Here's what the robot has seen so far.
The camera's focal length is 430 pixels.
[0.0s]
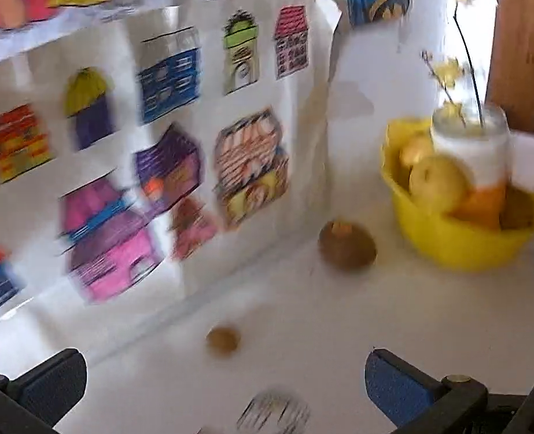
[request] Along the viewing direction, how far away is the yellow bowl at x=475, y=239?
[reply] Around 38.0 centimeters
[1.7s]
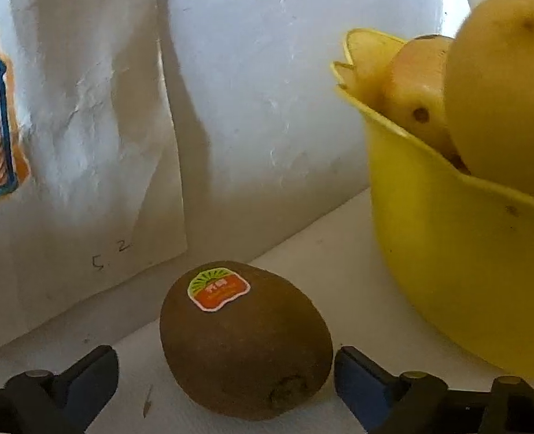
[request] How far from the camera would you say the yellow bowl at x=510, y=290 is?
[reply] Around 11.2 centimeters
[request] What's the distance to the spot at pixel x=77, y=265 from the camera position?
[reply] Around 14.6 centimeters
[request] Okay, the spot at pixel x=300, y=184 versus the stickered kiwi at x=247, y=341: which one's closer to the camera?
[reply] The stickered kiwi at x=247, y=341
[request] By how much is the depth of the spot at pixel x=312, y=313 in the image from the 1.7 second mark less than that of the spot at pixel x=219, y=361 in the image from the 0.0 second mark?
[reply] 24.4 centimeters
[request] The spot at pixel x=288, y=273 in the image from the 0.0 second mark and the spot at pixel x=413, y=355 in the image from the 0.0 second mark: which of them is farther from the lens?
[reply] The spot at pixel x=288, y=273 in the image from the 0.0 second mark
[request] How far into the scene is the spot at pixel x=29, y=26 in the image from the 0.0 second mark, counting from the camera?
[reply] Around 21.4 centimeters
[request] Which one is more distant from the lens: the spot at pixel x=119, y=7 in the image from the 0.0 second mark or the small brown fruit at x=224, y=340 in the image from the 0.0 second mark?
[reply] The small brown fruit at x=224, y=340 in the image from the 0.0 second mark
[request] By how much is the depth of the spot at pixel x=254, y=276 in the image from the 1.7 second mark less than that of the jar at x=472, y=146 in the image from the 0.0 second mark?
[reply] 22.7 centimeters
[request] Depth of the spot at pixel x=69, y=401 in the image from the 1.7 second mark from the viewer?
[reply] Around 8.6 centimeters
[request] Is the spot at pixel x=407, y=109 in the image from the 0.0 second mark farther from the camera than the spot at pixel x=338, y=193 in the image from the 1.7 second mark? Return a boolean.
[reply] True
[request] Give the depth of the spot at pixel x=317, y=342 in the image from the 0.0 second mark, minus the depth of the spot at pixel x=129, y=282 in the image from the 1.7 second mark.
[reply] 22.8 centimeters
